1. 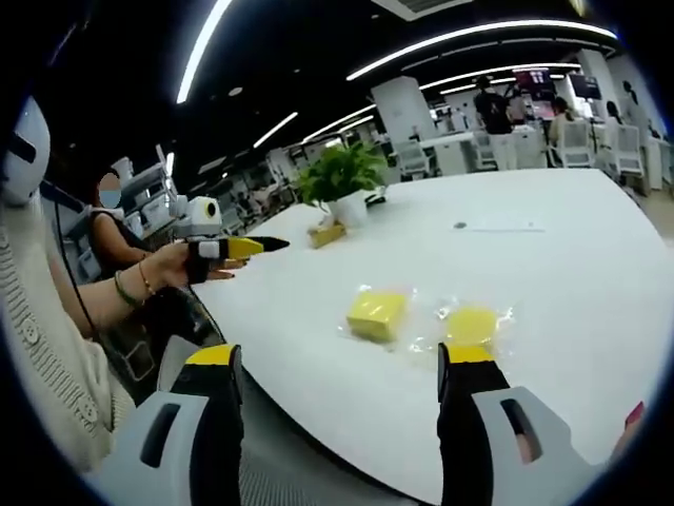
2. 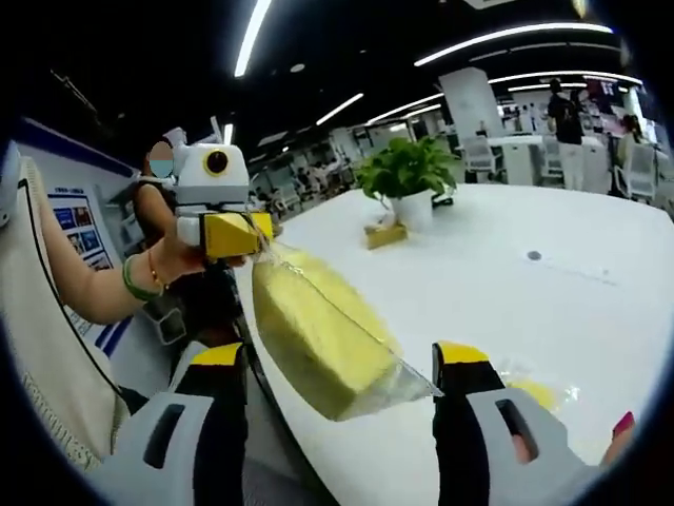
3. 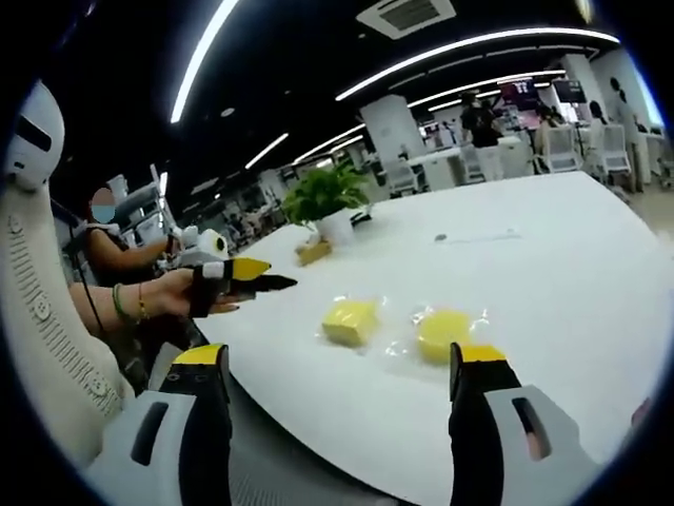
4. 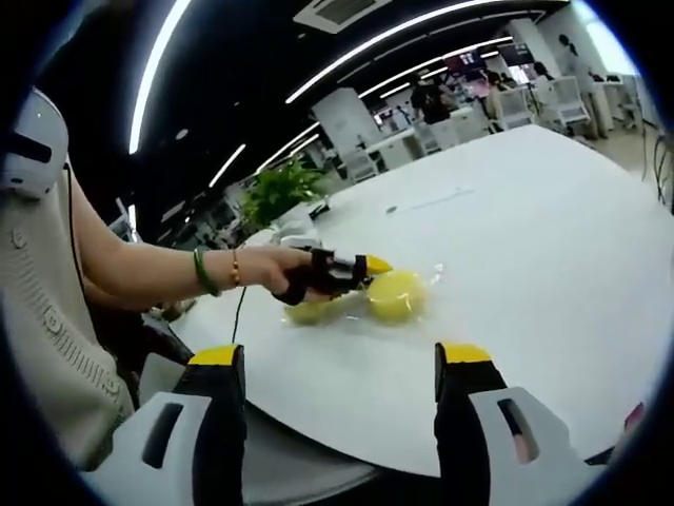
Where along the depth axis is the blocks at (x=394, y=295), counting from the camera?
Approx. 283 mm
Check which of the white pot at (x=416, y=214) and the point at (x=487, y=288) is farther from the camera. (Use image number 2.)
The white pot at (x=416, y=214)
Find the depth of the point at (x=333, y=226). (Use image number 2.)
Approx. 1118 mm
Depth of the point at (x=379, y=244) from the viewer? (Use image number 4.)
Approx. 506 mm
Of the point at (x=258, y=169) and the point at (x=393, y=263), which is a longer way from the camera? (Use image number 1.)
The point at (x=258, y=169)
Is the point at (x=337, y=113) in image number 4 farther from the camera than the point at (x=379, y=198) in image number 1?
Yes
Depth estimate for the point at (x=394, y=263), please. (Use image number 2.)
Approx. 597 mm
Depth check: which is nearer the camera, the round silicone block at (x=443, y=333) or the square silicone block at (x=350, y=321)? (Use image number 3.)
The round silicone block
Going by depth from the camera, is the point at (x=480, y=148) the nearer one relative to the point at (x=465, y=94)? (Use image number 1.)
Yes
